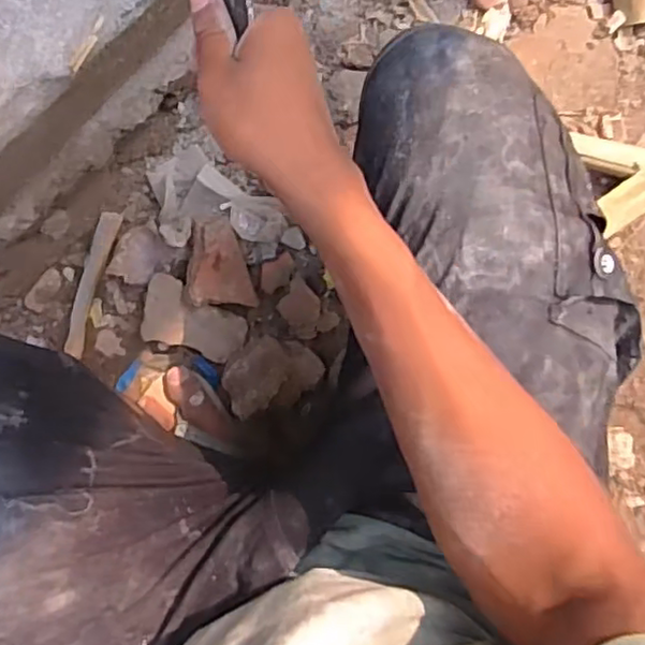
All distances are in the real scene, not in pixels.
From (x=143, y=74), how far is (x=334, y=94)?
0.21 m

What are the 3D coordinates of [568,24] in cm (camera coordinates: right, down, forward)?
(26.0, -32.2, 70.1)

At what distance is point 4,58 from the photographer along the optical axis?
0.39 meters

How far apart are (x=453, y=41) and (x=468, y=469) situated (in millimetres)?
279

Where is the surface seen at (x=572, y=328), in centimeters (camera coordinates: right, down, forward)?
(16.1, -0.2, 46.7)

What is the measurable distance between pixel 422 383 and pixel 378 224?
0.08 metres

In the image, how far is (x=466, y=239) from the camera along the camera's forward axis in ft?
1.45

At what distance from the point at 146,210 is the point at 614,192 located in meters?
0.49

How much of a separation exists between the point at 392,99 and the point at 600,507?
273 mm

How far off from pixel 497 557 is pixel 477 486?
0.03 m

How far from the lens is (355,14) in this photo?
2.130ft

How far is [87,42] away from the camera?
390 mm

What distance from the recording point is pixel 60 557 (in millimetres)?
432

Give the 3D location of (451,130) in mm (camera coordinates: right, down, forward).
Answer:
(84, -130, 440)

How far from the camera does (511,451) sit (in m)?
0.35

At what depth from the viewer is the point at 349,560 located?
48.2 centimetres

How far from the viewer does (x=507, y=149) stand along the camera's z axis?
443 mm

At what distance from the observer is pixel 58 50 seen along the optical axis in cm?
38.9
